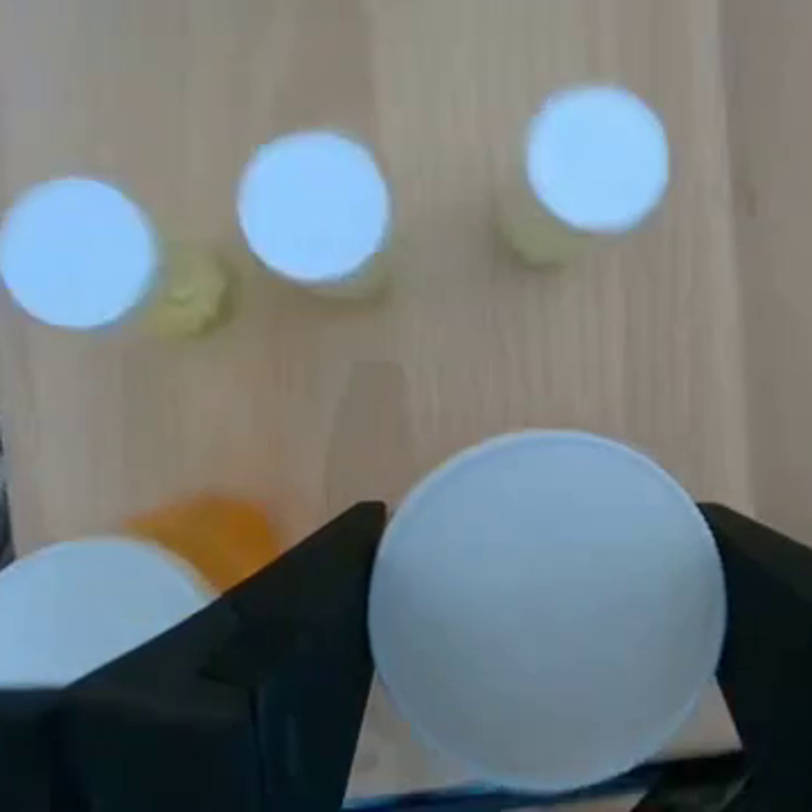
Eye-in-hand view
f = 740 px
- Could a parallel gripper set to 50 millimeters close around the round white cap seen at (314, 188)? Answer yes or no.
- yes
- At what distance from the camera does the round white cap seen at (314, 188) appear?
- 5.1 inches
